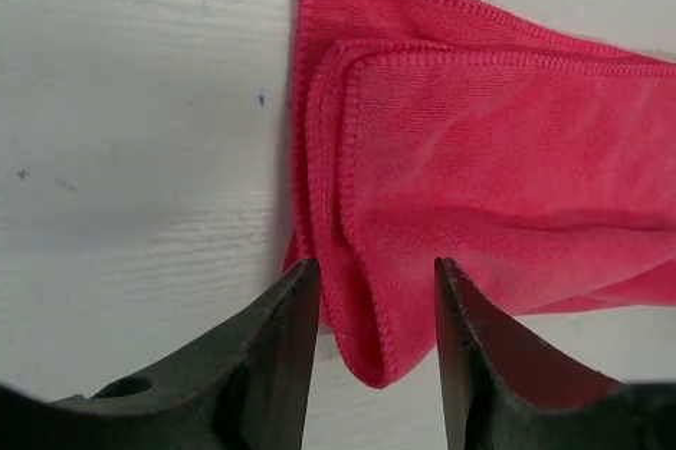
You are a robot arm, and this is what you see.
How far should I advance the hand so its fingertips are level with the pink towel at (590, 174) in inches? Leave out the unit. 3.9
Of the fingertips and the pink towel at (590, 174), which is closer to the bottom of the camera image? The fingertips.
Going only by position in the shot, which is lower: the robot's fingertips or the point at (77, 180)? The robot's fingertips.
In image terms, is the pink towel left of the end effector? No.
